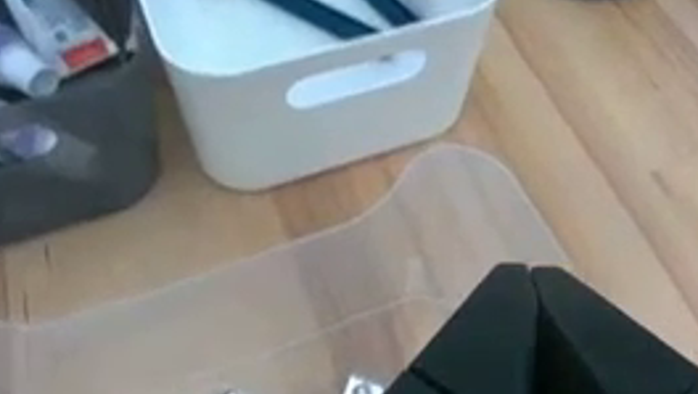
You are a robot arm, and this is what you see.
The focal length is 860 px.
distance point (x=408, y=252) and the white tray @ (x=389, y=67)
I need it in centimeters. Just the number.
7.6
Of the white tray @ (x=389, y=67) and point (x=545, y=278), which has the smaller depth?
point (x=545, y=278)
Guess how far point (x=408, y=252) is from the lens. I need it in centimeters. Just the number.
35.6
